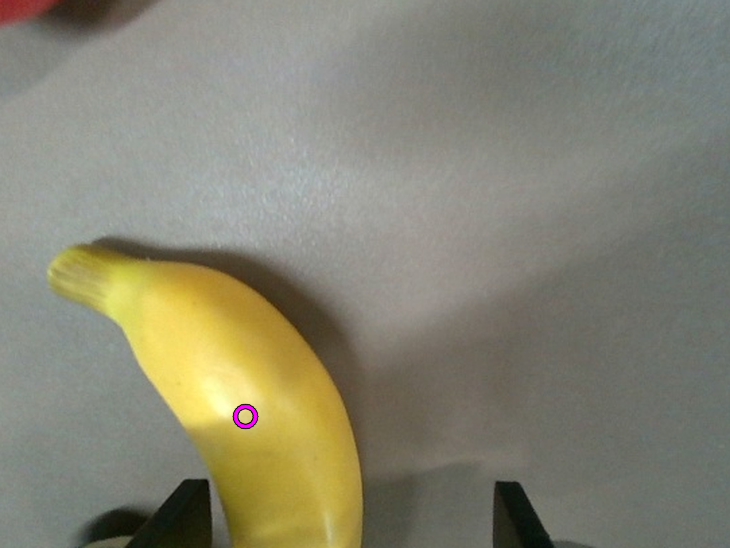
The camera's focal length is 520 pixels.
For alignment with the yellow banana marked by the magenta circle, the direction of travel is left.
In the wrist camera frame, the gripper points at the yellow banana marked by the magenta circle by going up.
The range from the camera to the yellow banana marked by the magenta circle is 12.8 centimetres.
